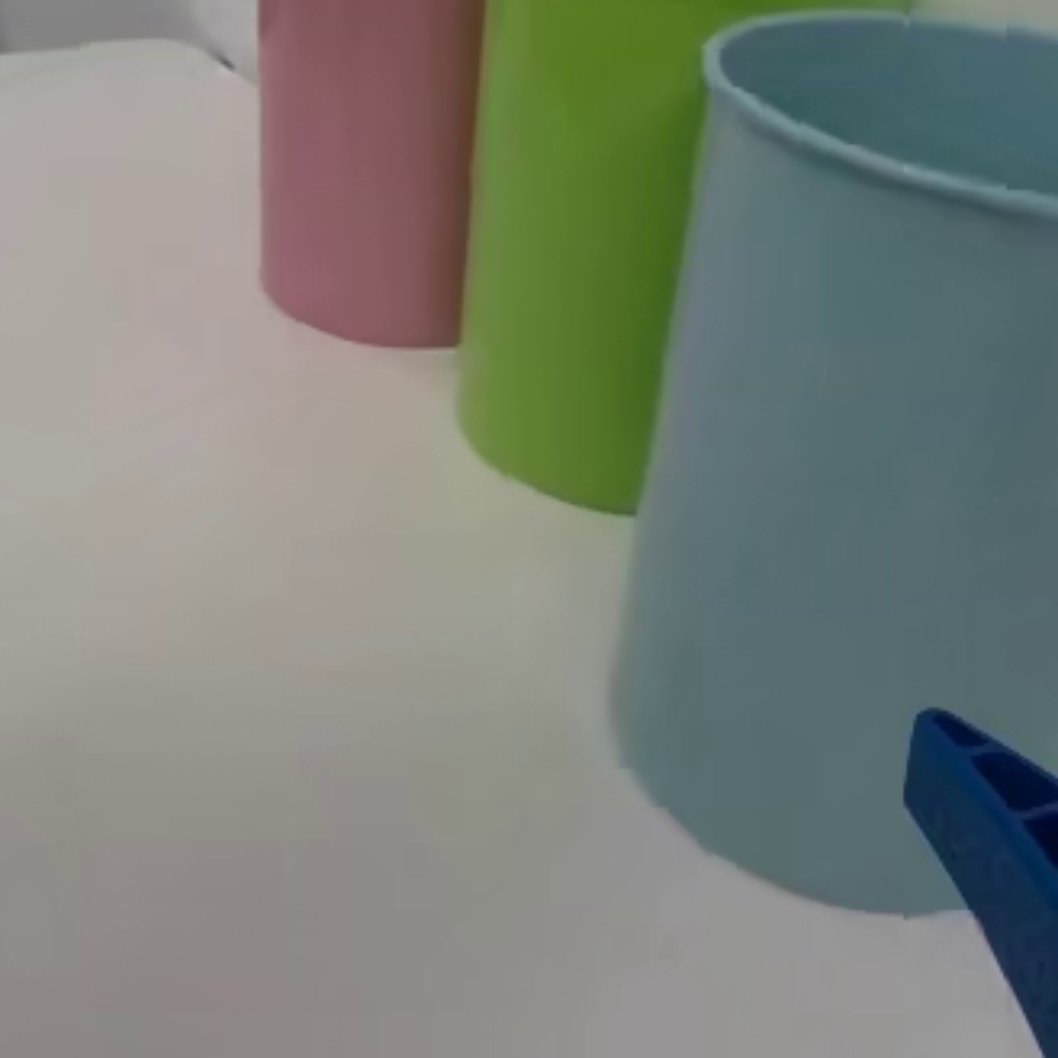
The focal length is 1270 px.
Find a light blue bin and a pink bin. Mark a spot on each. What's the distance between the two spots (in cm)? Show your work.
Light blue bin: pixel (940, 461), depth ≈ 29.1 cm
Pink bin: pixel (377, 91), depth ≈ 57.2 cm
Gap across the image ≈ 20.9 cm
Depth gap = 57.2 - 29.1 = 28.1 cm
Straight-line distance = √(gap across the image² + depth gap²) = √(20.9² + 28.1²) = 35.0 cm
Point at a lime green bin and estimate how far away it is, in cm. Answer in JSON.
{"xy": [635, 204], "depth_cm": 46.1}
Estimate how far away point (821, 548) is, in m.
0.318
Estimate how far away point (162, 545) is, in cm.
49.1
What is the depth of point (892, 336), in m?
0.282
